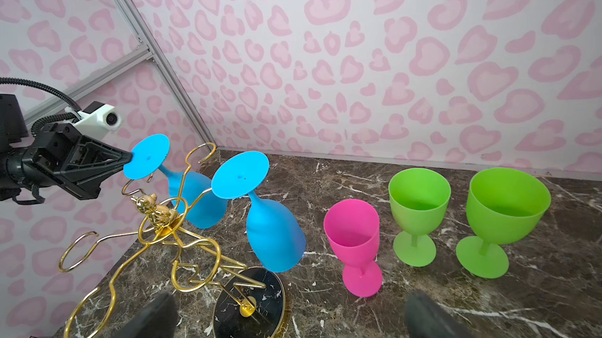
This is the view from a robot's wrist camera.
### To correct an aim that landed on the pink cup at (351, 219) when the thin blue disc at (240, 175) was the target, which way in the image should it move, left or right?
Left

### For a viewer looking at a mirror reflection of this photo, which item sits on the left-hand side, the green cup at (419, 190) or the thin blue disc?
The green cup

